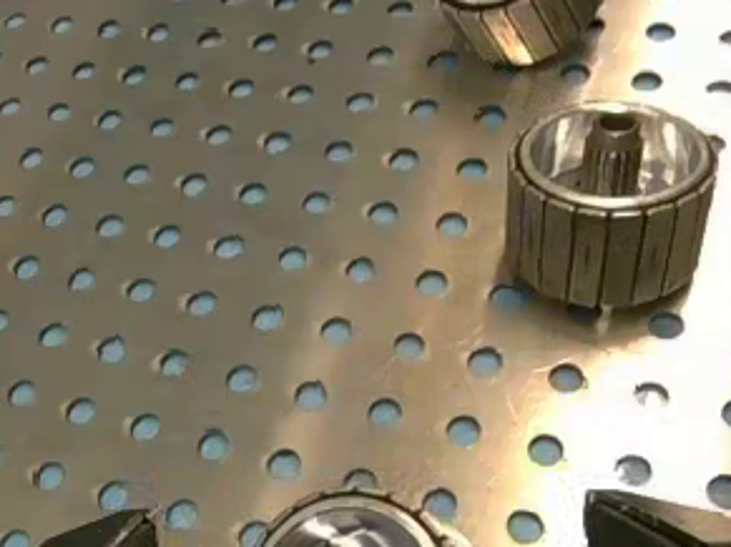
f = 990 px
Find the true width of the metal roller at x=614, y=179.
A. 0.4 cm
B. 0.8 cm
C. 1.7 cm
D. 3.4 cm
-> D. 3.4 cm
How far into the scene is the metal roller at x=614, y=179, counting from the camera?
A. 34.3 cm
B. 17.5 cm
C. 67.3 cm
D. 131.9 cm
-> B. 17.5 cm
